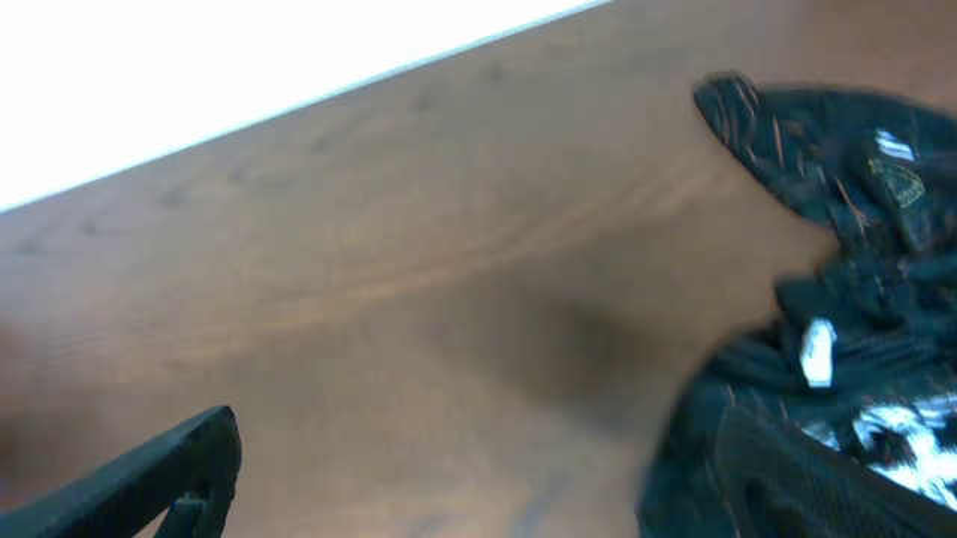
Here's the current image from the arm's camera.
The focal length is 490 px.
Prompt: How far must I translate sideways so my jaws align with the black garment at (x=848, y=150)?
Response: 30.4 centimeters right

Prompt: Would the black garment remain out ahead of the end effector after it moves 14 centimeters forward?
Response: Yep

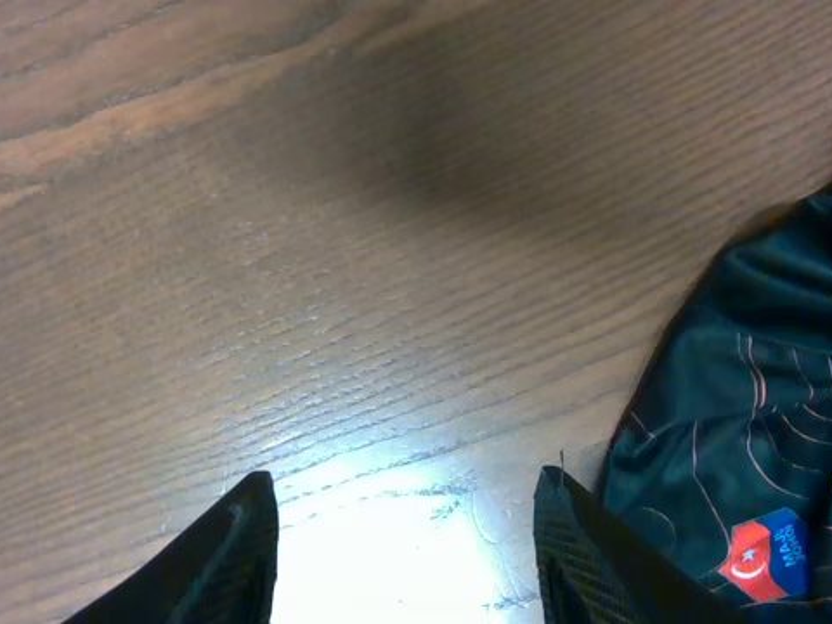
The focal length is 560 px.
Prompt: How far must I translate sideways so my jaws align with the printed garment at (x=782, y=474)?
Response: 14.9 centimeters right

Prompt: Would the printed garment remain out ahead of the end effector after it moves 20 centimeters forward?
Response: Nope

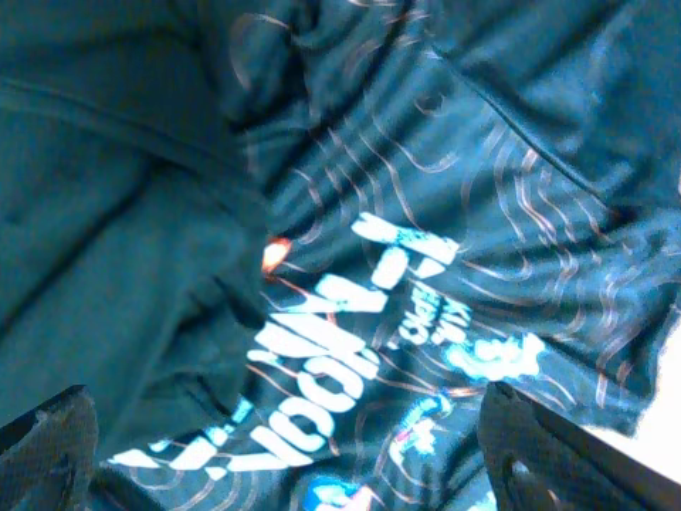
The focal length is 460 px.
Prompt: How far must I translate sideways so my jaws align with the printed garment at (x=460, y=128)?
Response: 8.6 centimeters right

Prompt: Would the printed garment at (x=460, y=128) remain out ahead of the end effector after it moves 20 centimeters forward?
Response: Nope

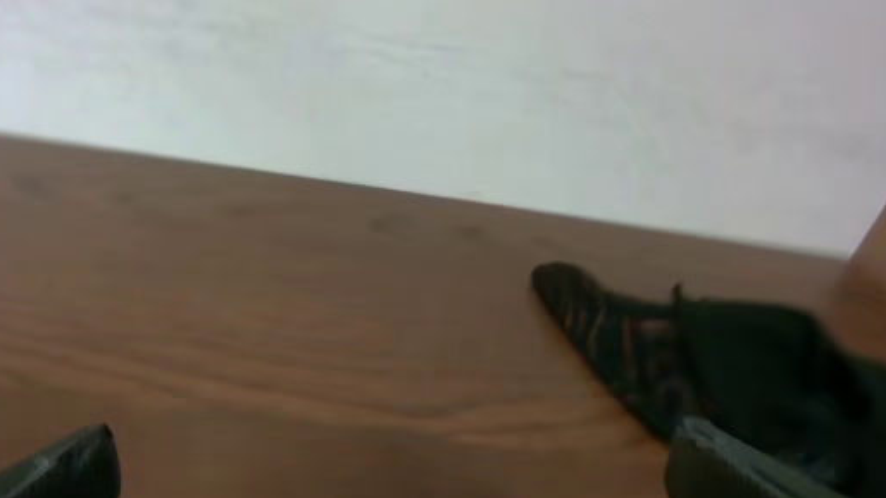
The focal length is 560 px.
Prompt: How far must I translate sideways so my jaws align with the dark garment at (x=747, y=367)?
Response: 24.5 centimeters right

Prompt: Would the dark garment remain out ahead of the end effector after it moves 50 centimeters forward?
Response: Nope

